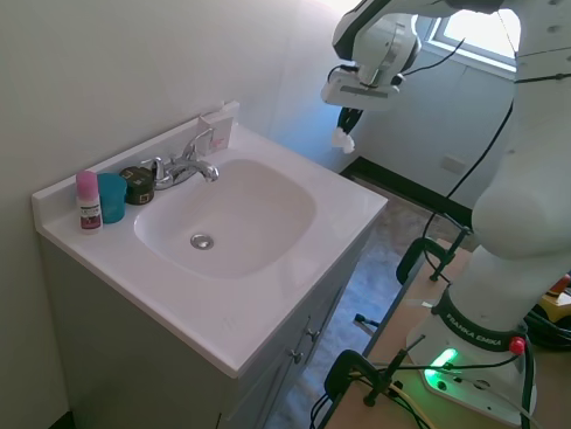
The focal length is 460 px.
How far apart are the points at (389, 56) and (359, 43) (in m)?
0.07
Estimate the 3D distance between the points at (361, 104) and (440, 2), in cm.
39.3
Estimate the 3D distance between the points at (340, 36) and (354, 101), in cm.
21.6
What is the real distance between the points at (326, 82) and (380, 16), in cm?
26.0
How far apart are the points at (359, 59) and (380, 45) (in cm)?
4.8
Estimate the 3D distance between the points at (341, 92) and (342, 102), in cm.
2.6
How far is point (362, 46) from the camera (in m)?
0.95
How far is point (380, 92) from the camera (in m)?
1.14
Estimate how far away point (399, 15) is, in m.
0.97
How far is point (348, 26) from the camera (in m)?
0.93
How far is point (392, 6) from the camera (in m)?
0.82
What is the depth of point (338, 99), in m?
1.13
